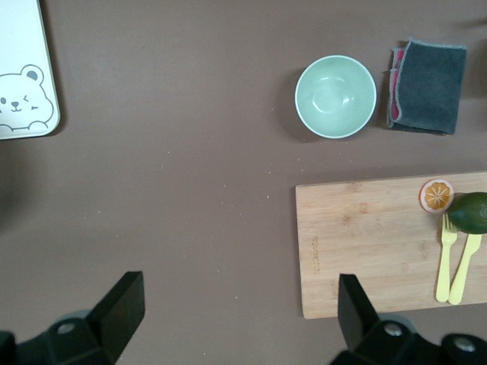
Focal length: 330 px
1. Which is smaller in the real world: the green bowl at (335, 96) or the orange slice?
orange slice
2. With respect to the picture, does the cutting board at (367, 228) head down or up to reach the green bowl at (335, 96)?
up
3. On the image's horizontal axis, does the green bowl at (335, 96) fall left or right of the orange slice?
left
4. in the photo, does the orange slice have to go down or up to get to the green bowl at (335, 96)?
up
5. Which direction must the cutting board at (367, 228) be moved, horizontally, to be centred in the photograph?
left
